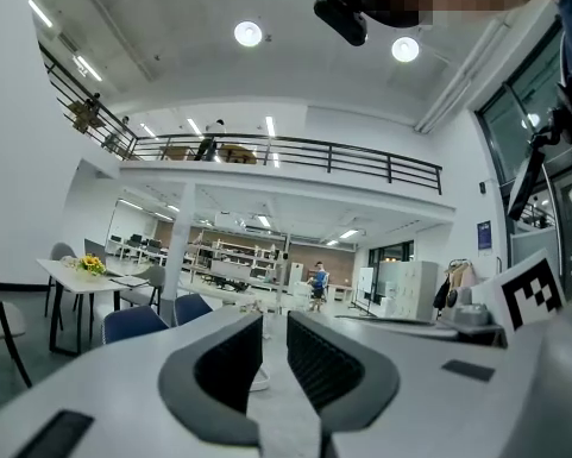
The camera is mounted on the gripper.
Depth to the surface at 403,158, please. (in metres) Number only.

3.55

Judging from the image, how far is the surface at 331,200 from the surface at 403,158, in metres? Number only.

2.13

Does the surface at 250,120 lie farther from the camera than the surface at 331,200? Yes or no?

Yes

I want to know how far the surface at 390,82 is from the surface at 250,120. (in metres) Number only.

3.86

